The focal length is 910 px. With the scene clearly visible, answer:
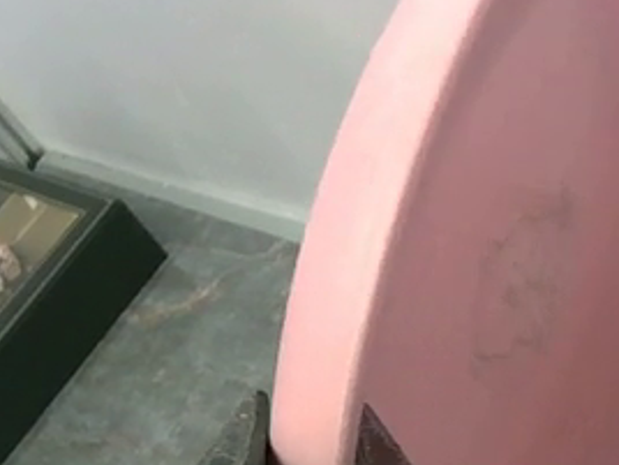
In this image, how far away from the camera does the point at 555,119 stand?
0.19 metres

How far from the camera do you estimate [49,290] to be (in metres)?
0.72

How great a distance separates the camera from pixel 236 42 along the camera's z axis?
61.6 cm

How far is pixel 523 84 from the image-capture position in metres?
0.17

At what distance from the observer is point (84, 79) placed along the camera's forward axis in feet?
2.68

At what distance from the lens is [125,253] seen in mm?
769

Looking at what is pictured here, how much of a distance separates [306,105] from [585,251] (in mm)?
433

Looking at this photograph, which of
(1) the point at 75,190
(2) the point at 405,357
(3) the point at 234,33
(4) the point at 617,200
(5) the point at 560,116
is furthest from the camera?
(1) the point at 75,190

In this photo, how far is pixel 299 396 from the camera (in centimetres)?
11.6

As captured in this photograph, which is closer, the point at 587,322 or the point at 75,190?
the point at 587,322

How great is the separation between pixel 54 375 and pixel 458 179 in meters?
0.64

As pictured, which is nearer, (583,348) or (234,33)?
(583,348)

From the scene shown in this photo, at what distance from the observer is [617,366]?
9.05 inches

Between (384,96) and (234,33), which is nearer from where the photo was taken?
(384,96)

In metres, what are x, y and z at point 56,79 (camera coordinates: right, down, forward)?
(-0.235, -0.141, 0.856)

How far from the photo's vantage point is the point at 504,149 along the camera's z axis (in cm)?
17.4

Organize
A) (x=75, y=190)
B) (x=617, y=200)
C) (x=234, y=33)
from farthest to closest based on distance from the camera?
(x=75, y=190) → (x=234, y=33) → (x=617, y=200)

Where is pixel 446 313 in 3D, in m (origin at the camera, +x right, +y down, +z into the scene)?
(0.026, 0.015, 0.169)

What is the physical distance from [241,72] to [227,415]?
0.25 metres

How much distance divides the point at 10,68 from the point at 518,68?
2.675 feet

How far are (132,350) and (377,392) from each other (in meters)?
0.62

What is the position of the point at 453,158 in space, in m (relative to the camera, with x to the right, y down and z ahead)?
(0.026, -0.013, 0.160)

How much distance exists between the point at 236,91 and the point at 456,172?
0.52 m
